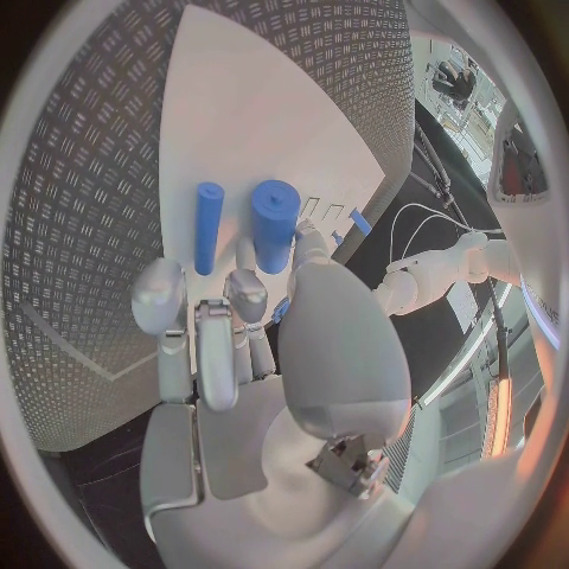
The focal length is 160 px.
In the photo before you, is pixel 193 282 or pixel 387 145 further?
pixel 387 145

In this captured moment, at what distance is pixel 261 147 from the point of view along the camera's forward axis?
8.4 centimetres

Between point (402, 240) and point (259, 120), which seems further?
point (402, 240)

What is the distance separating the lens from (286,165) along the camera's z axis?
0.348 ft

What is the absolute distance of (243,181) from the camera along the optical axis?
9.4 centimetres

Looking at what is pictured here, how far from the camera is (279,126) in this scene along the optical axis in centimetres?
8.0

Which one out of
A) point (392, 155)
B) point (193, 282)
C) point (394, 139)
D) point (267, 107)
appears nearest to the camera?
point (267, 107)

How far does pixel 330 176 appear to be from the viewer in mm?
150

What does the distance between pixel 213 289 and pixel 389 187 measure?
20.09 inches

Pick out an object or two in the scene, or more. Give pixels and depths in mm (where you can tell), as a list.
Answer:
- thin peg (206, 227): 80 mm
- thick blue peg (275, 224)

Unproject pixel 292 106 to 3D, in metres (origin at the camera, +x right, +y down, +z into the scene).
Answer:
(0.008, -0.087, 0.074)

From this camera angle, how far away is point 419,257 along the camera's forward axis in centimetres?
31.4

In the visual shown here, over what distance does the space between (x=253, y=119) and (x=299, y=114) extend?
34 mm

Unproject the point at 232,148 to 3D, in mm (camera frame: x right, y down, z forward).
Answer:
(-25, -60, 74)

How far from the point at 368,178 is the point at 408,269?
23.3cm

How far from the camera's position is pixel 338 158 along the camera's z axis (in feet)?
0.452

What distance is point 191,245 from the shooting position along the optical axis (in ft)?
0.326

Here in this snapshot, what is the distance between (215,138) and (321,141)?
0.089 m
